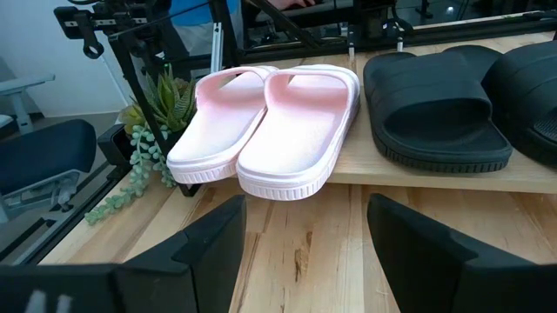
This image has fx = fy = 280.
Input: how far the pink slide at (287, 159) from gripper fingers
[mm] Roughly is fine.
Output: Distance from the fingertips to the pink slide at (287, 159): 137 millimeters.
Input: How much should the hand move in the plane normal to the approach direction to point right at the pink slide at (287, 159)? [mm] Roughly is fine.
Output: The in-plane displacement from the gripper axis to the pink slide at (287, 159) amounts to 8 millimeters to the left and 32 millimeters down.
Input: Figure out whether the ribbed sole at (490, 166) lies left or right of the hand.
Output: With the gripper as reference, the ribbed sole at (490, 166) sits to the right.
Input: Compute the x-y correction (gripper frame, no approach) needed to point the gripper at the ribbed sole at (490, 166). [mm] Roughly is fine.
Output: The sideways and vertical offset from the gripper's axis to the ribbed sole at (490, 166) is 146 millimeters to the right and 26 millimeters down.
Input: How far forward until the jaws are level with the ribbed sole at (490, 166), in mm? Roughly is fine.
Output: The along-axis distance from the fingertips to the ribbed sole at (490, 166) works out to 101 millimeters.
